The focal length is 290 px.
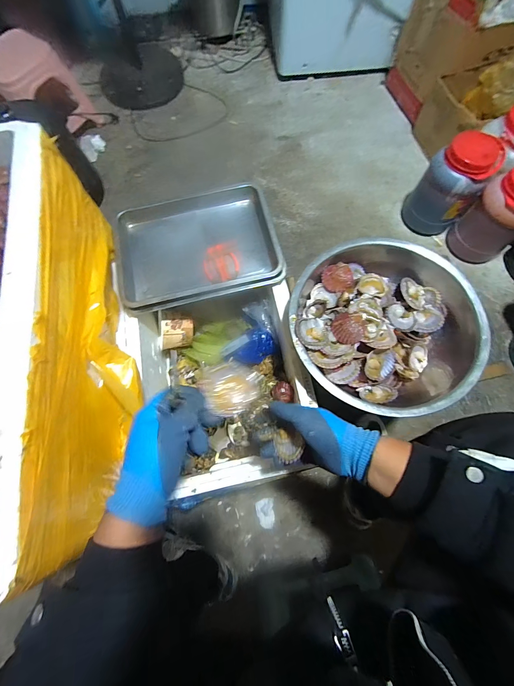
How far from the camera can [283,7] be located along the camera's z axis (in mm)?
1121

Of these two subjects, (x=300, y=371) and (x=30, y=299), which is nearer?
(x=30, y=299)

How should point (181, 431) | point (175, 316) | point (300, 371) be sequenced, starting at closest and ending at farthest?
point (181, 431) → point (300, 371) → point (175, 316)

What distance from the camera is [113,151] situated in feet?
4.047

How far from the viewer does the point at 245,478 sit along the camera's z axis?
1.915ft

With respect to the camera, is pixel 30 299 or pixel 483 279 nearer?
pixel 30 299

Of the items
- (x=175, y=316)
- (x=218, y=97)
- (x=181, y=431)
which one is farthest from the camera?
(x=218, y=97)

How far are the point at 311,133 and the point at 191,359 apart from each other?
1.105 metres

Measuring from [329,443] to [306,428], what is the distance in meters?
0.034

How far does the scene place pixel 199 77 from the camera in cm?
136.3

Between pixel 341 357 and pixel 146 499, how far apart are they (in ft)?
1.371

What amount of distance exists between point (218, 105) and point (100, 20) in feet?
2.177

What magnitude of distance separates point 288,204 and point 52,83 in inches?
39.13

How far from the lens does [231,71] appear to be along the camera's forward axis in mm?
1386

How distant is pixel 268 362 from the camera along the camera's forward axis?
0.769 metres

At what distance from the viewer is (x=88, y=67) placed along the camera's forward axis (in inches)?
53.13

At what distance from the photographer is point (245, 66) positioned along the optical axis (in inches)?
55.23

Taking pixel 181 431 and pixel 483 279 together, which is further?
pixel 483 279

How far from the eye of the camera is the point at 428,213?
39.43 inches

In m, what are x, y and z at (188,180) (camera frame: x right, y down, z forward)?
(-0.278, -0.658, 1.179)

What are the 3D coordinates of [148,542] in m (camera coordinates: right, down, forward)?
(-0.115, 0.210, 0.307)

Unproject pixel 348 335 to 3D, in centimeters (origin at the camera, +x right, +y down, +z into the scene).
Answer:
(17.8, -1.4, 56.9)

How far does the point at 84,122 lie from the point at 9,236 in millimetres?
1193
